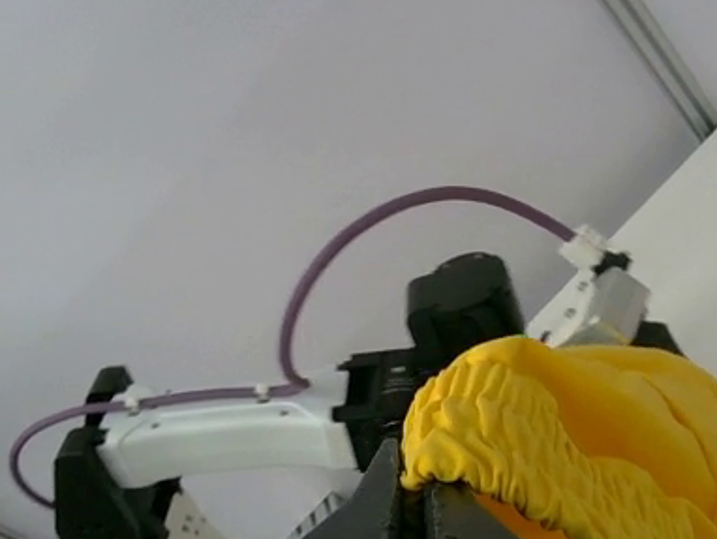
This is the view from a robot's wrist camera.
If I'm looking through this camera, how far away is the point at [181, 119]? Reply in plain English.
849 mm from the camera.
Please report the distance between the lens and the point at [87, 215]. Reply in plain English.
Somewhere near 856 mm.
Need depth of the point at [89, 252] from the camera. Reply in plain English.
Depth: 870 mm.
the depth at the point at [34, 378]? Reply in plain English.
Approximately 911 mm.
